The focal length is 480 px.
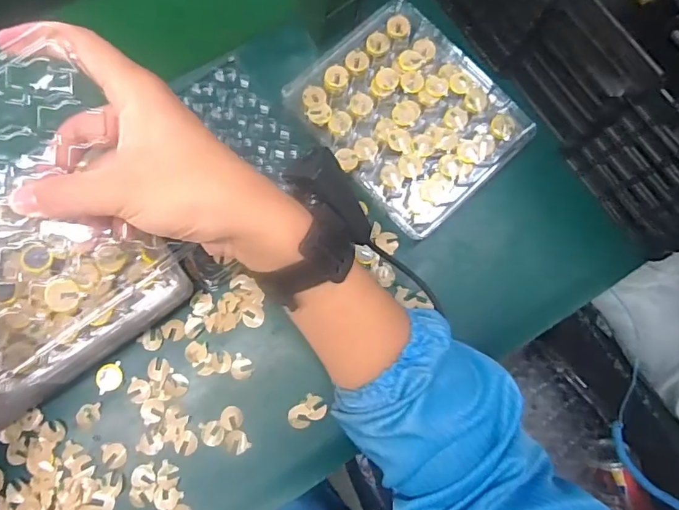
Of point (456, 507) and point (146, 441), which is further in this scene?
point (146, 441)

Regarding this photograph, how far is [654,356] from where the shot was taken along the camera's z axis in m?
0.606

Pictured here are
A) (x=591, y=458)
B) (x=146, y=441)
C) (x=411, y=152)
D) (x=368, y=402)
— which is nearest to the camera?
(x=368, y=402)

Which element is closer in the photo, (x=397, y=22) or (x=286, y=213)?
(x=286, y=213)

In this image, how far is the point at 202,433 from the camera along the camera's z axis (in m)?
0.361

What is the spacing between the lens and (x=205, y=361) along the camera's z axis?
373mm

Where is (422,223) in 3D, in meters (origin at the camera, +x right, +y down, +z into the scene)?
(0.068, -0.026, 0.411)

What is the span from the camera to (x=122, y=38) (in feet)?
1.548

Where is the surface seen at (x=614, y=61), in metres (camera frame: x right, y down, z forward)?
(0.209, -0.148, 0.393)

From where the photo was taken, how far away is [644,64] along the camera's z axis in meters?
0.372

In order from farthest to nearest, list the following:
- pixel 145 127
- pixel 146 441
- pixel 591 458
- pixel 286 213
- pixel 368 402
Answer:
pixel 591 458
pixel 146 441
pixel 368 402
pixel 286 213
pixel 145 127

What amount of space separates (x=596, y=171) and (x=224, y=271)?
1.091 ft

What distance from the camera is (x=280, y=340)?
0.385 meters

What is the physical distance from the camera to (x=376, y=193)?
40.9 centimetres

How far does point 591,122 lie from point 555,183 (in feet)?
0.188

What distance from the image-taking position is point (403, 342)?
0.313 meters

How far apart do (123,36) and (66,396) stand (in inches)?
13.90

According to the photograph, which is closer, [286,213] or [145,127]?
[145,127]

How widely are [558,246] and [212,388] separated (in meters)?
0.325

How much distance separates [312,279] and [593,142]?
0.295 metres

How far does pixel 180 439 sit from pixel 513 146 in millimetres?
364

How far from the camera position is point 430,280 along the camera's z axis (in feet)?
1.379

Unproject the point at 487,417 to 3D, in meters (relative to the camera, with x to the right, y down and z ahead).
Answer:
(0.093, 0.104, 0.319)
